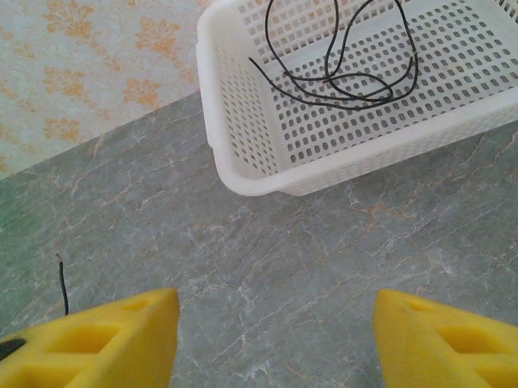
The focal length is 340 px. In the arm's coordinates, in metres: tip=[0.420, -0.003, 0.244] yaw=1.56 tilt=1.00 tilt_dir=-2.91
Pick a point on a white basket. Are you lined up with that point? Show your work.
White basket: at (477, 27)
Spot straight below the gripper: (372, 343)
Gap right in the image ≈ 0.160 m
Gap up in the image ≈ 0.314 m
Image right, in the arm's axes = (cos(yaw), sin(yaw)) = (cos(1.56), sin(1.56)) = (0.011, 1.000)
Image up, in the arm's axes = (-sin(yaw), cos(yaw)) = (-1.000, 0.011)
Move = gap right · image right + gap up · image up = 0.160 · (0.011, 1.000) + 0.314 · (-1.000, 0.011) = (-0.312, 0.163) m
Goal = tip + move = (0.420, -0.003) + (-0.312, 0.163) = (0.108, 0.160) m
Length of the move = √((-0.312)² + 0.163²) = 0.352 m
Lined up (within 0.02 m)? 0.352 ≥ 0.02, so no
